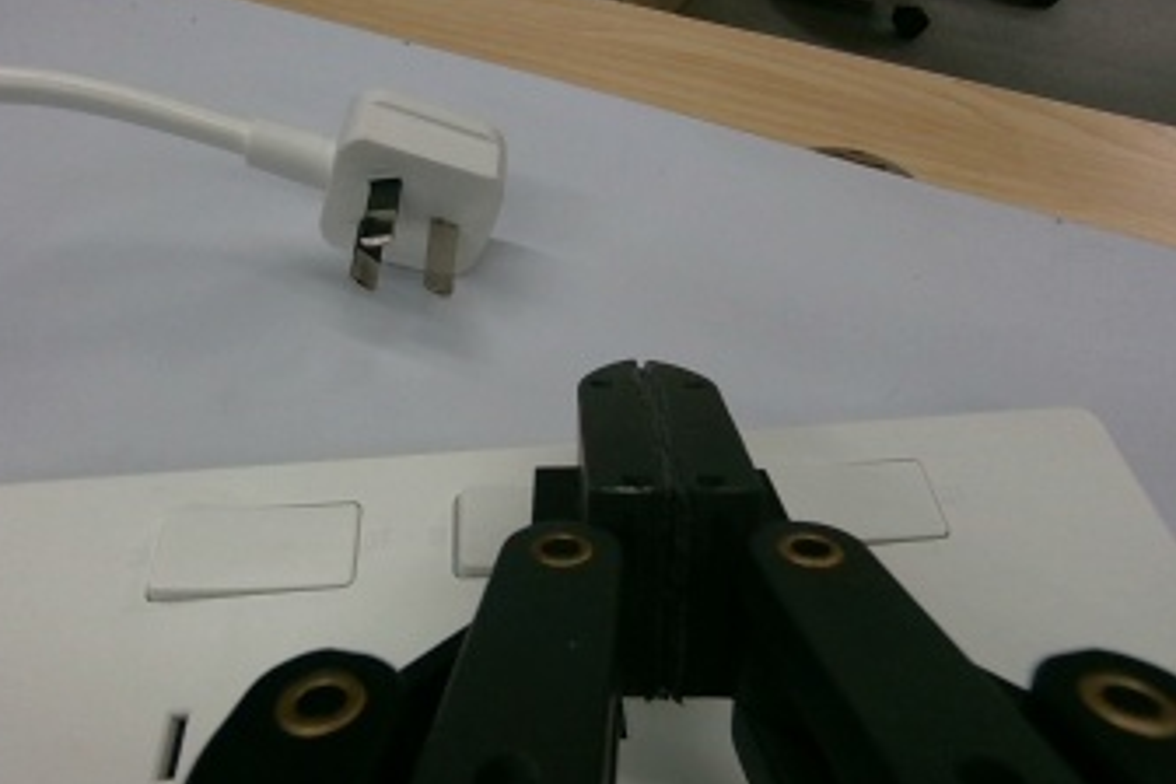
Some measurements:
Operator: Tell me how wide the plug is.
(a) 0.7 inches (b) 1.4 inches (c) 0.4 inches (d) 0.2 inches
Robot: b
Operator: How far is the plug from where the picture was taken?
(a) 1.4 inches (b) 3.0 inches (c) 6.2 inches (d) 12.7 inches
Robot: c
